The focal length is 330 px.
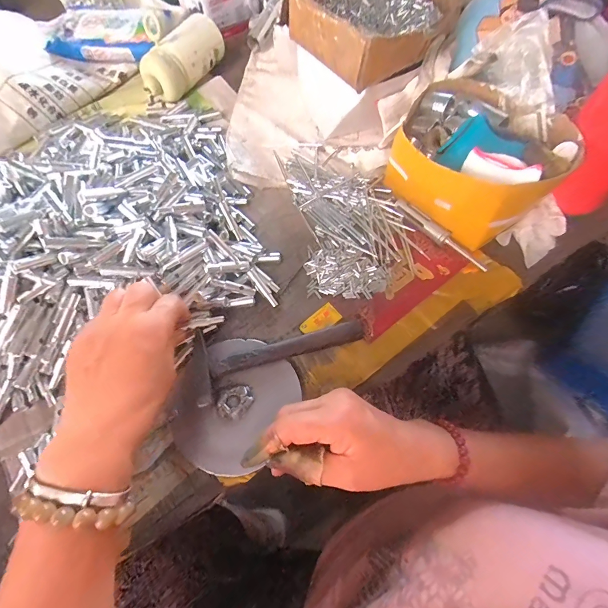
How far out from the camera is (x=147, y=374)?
10.68 inches

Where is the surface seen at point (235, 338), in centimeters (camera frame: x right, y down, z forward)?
(-7.5, 3.7, 36.4)

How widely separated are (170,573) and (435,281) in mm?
443

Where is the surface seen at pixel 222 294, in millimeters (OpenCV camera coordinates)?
(-93, -11, 381)

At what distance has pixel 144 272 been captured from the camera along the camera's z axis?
1.166ft

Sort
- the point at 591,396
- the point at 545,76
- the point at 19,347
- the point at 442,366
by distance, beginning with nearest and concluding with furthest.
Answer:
the point at 19,347
the point at 545,76
the point at 442,366
the point at 591,396

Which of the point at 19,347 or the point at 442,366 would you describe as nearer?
the point at 19,347

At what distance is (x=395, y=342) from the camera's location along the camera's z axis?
0.361 meters

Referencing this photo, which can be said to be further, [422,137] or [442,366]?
[442,366]

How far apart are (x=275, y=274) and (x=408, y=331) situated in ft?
0.545

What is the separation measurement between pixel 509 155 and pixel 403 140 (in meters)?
0.110

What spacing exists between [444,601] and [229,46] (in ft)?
2.615

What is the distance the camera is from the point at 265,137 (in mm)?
504

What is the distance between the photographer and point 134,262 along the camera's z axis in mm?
365

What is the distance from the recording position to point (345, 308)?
376 mm

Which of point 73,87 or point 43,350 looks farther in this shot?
point 73,87

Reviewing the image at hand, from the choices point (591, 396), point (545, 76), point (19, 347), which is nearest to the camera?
point (19, 347)

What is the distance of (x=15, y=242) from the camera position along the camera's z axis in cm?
32.8

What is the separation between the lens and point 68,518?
0.206 meters

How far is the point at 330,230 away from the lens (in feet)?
1.406

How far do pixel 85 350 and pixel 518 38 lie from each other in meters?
0.526

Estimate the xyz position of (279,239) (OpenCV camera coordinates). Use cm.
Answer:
(-3.1, -8.2, 42.4)

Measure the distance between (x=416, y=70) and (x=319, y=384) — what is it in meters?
0.404
